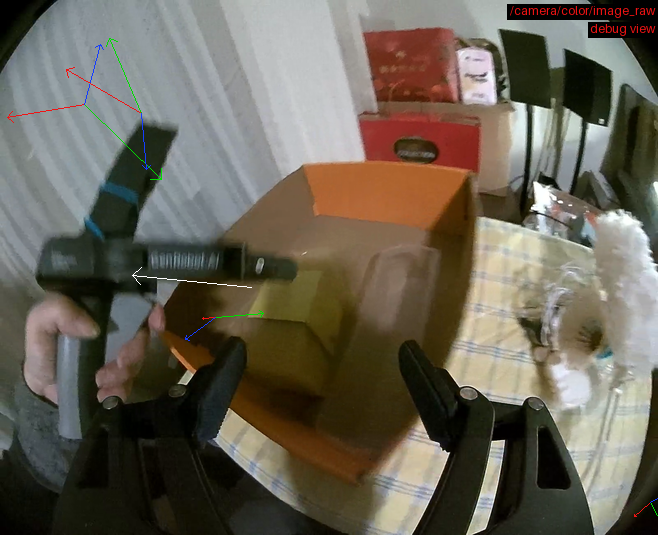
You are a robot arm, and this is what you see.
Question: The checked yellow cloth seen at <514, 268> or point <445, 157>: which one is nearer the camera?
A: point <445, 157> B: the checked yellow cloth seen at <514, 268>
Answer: B: the checked yellow cloth seen at <514, 268>

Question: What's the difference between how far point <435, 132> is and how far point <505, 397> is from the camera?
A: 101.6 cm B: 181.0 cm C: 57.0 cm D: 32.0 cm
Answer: D: 32.0 cm

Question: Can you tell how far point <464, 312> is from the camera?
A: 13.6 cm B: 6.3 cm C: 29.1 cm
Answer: A: 13.6 cm

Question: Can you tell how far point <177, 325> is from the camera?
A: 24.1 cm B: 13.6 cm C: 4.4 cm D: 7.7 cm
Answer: A: 24.1 cm

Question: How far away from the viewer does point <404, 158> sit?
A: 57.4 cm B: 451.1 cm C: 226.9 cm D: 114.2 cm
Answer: A: 57.4 cm

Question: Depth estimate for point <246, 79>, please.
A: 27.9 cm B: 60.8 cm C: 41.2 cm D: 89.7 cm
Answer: A: 27.9 cm

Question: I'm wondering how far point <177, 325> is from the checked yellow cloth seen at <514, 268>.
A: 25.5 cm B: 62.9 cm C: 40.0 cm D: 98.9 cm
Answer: C: 40.0 cm

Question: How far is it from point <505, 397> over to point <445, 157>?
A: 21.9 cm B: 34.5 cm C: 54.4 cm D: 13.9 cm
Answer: C: 54.4 cm

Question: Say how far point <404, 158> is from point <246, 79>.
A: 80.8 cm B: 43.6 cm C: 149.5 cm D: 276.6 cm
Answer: B: 43.6 cm

